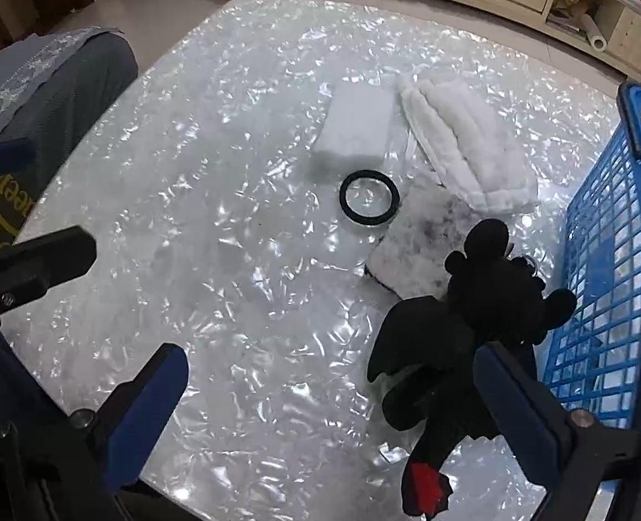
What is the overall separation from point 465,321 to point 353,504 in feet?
0.409

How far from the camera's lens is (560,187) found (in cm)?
23.6

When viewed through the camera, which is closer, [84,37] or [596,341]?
[596,341]

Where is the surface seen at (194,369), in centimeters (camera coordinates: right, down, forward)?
(-8.0, 7.0, 19.9)

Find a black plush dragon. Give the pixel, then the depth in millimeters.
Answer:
(464, 341), 147 millimeters

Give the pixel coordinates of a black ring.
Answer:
(367, 196)

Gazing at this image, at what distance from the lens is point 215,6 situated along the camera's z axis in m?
1.221

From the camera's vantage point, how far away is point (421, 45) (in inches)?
12.50

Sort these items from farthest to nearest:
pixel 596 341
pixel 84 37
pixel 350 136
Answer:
pixel 84 37, pixel 350 136, pixel 596 341

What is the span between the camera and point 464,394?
0.138m

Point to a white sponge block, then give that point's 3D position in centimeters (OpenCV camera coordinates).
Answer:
(358,126), at (2.8, -10.2, 24.5)

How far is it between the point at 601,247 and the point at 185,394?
280 mm

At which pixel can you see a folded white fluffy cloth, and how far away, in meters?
(469,146), 0.227 meters

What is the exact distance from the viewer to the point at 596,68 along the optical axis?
3.159 feet

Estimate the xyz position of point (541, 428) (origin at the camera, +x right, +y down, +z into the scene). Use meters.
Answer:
(0.052, 0.041, 0.061)

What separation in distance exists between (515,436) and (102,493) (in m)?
0.097

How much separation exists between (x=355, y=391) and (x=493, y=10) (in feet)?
5.204

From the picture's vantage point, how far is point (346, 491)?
0.544 feet

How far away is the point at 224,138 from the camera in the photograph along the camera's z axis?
27.2 cm

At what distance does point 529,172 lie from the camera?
227mm

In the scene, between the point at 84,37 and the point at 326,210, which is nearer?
the point at 326,210
